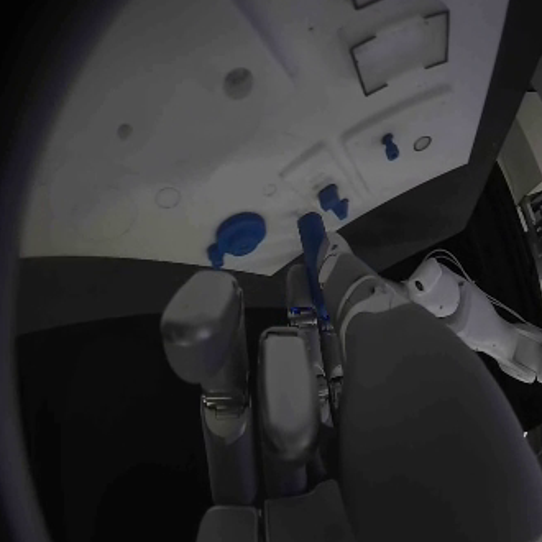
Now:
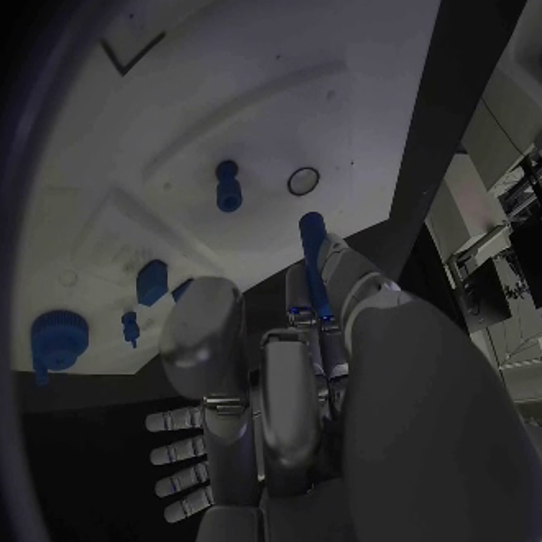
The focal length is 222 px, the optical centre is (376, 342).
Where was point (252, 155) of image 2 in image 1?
[400, 131]
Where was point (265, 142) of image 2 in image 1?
[408, 124]
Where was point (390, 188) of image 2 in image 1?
[470, 144]
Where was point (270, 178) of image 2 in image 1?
[406, 142]
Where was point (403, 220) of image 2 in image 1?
[478, 163]
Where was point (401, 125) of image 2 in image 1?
[478, 109]
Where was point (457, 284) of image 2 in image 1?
[529, 228]
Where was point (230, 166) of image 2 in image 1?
[390, 137]
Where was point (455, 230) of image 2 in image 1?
[528, 171]
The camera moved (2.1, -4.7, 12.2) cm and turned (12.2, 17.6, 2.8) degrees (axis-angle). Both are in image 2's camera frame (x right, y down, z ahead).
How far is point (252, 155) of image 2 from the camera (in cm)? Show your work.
In image 1: (400, 131)
Lens distortion: too large to triangulate
Depth by eye ≈ 9.0 cm
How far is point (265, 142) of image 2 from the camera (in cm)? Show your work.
In image 1: (408, 124)
Lens distortion: too large to triangulate
Depth by eye ≈ 8.8 cm
